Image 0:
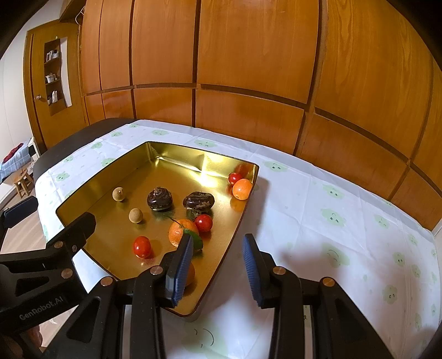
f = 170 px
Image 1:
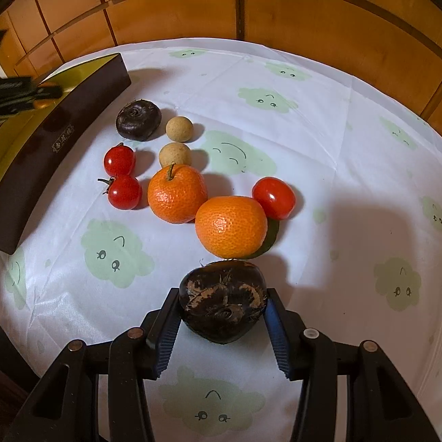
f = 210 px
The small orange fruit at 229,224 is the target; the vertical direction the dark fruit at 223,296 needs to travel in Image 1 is up.
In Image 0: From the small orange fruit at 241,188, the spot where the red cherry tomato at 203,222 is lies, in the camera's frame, 6.2cm left, 4.9cm down and 5.4cm back.
